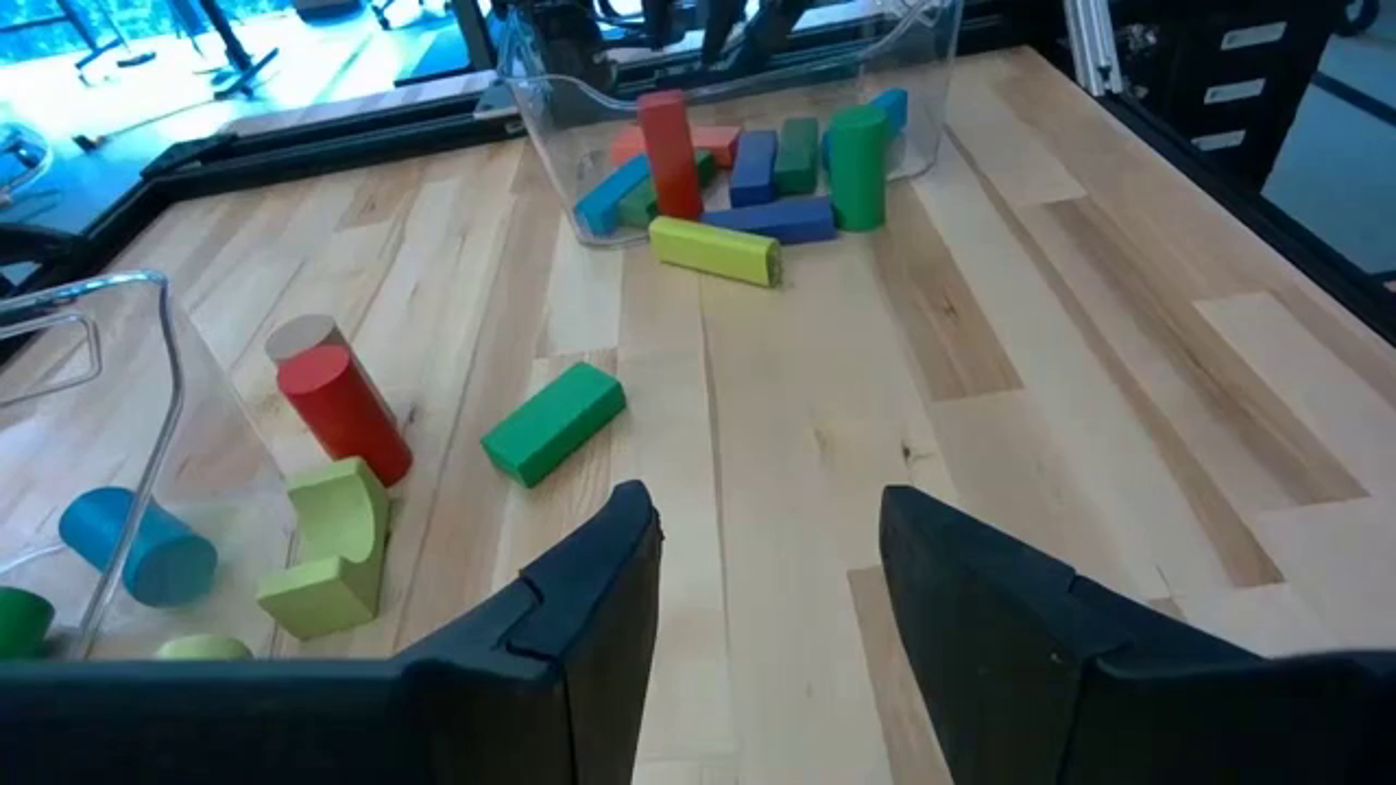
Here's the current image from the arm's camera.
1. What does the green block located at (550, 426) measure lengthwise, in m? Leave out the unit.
0.062
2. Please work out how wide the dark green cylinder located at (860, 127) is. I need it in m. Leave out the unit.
0.029
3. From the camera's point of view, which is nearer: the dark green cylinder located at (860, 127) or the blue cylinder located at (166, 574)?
blue cylinder
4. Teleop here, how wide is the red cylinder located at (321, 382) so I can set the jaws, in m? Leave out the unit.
0.029
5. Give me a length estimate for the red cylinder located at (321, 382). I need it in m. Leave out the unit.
0.066
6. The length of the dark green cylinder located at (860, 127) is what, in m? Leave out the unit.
0.065
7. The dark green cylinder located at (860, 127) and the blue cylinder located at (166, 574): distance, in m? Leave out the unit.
0.363
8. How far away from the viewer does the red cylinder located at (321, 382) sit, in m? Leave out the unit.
0.276
